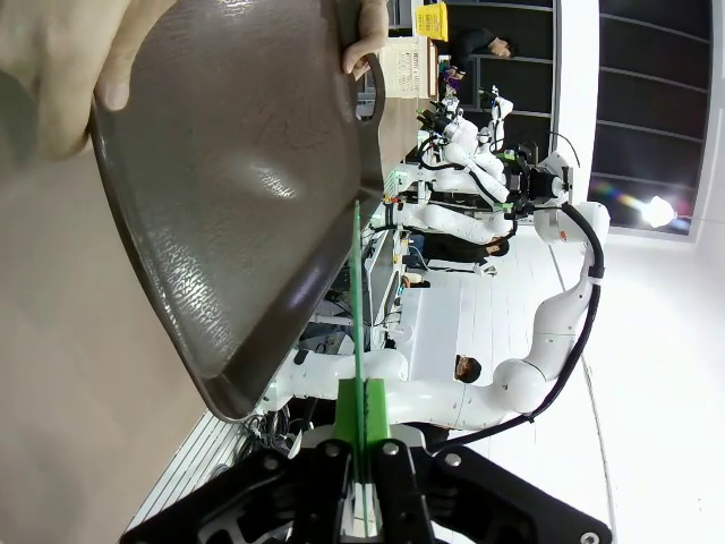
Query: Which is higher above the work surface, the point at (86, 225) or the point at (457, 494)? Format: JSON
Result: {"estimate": "point at (457, 494)"}
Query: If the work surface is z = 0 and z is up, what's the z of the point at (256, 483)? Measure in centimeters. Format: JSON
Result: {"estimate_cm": 33.6}
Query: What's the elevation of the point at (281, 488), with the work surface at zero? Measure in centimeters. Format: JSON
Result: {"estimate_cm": 34.0}
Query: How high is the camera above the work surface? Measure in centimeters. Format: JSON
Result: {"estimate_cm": 37.8}
